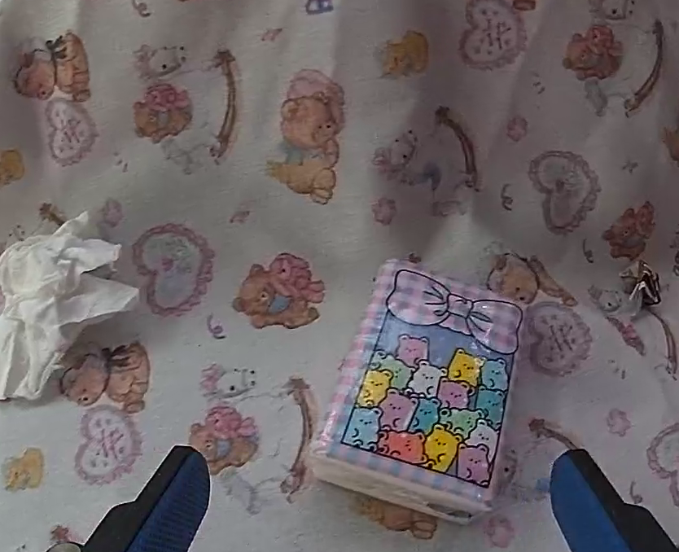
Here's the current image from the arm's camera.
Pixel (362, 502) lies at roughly 14cm from the camera.
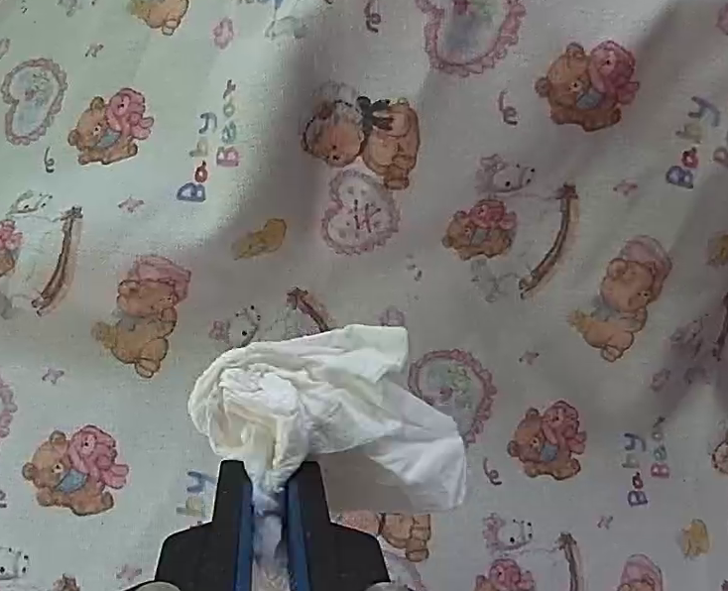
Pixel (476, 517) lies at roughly 20cm from the camera.
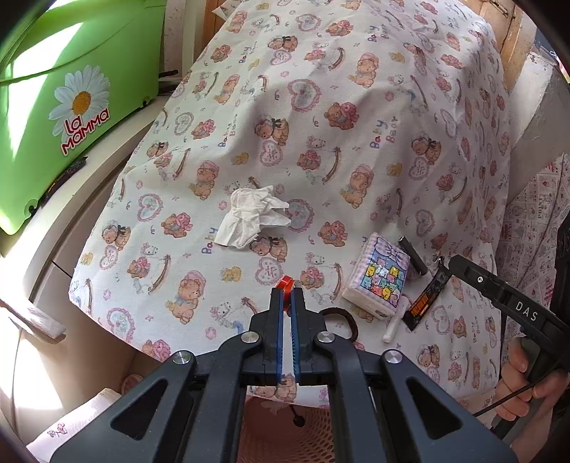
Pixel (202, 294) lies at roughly 18cm from the camera.
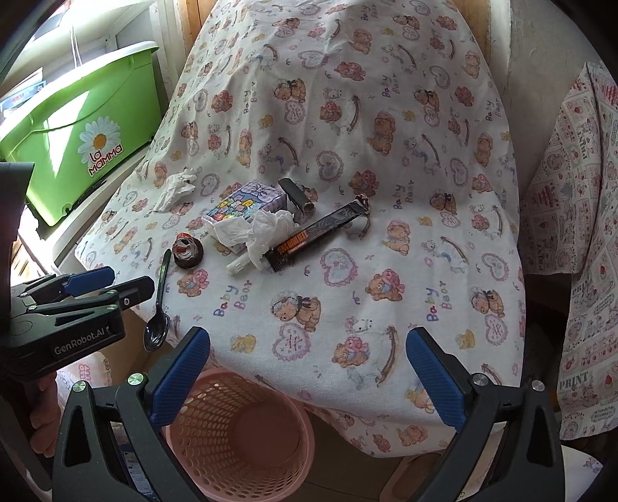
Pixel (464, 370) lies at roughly 7cm from the camera.
